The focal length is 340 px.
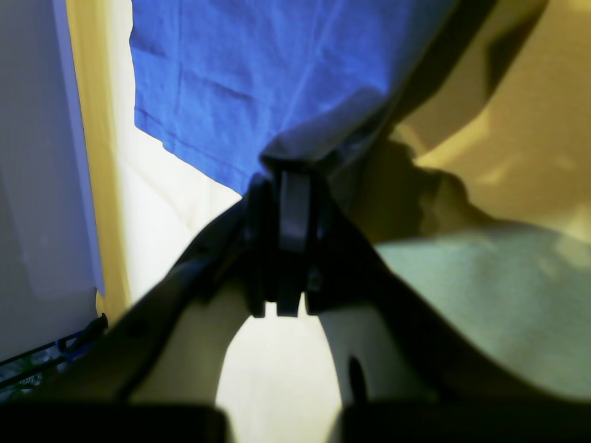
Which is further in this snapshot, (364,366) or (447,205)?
(447,205)

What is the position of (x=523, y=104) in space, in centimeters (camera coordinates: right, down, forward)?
(6.9, -3.6, 10.4)

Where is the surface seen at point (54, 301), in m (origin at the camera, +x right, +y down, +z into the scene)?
(-0.422, 0.141, 0.562)

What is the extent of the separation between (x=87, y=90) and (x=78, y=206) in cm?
20.2

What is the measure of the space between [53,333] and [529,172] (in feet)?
2.46

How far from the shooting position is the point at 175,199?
271 millimetres

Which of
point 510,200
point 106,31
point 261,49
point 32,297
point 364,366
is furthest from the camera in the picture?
point 32,297

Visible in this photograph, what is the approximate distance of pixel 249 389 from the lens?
0.27 metres

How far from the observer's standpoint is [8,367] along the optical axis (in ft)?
1.89

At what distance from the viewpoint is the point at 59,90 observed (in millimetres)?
406

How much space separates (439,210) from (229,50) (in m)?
0.13

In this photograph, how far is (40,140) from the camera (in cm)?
42.1

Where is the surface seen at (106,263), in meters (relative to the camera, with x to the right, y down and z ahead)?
(-0.300, 0.066, 0.517)

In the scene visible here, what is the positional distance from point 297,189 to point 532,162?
7.4 cm

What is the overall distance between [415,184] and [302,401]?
0.557 feet

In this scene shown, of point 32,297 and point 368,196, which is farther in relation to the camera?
point 32,297

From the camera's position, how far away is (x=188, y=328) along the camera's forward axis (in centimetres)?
6.9

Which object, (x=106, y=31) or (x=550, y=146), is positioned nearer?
(x=550, y=146)

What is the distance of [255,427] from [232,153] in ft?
0.76

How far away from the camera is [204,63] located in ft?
0.62

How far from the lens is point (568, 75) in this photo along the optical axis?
0.10 metres

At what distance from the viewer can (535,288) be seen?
0.387 feet

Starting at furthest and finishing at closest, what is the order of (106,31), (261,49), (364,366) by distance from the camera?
(106,31) → (261,49) → (364,366)
